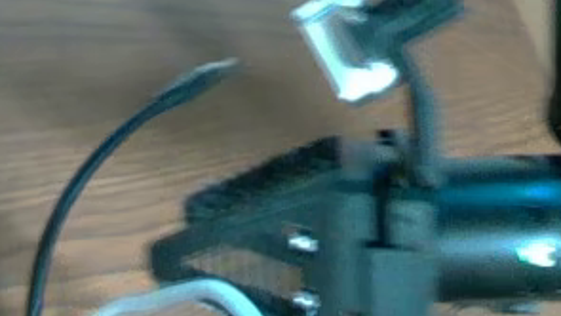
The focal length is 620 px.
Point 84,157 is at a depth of 0.427 metres.
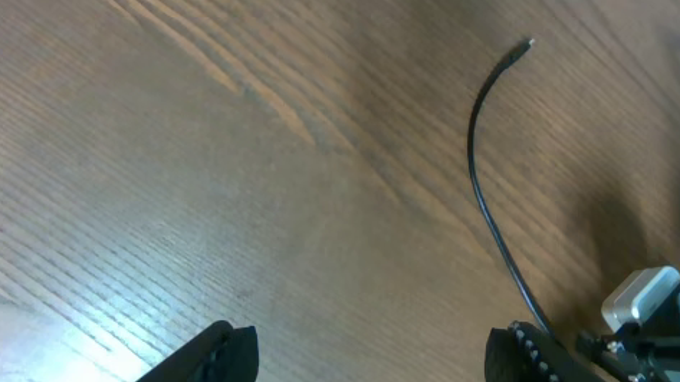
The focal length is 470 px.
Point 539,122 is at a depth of 0.357 metres.
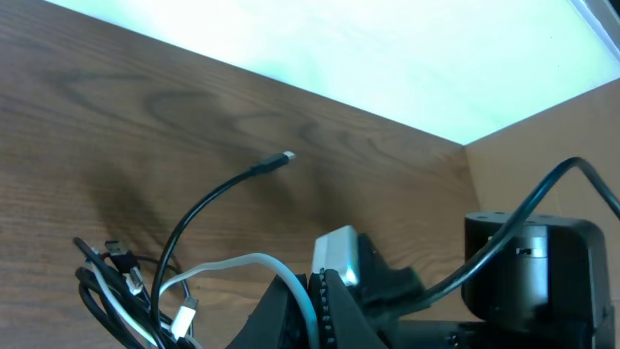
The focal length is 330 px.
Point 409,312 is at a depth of 0.156 metres.
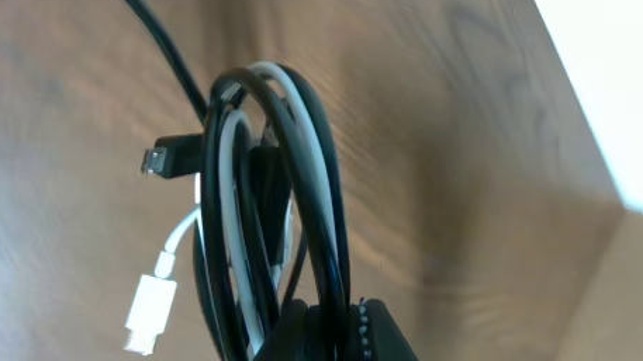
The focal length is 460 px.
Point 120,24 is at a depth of 0.255 metres.
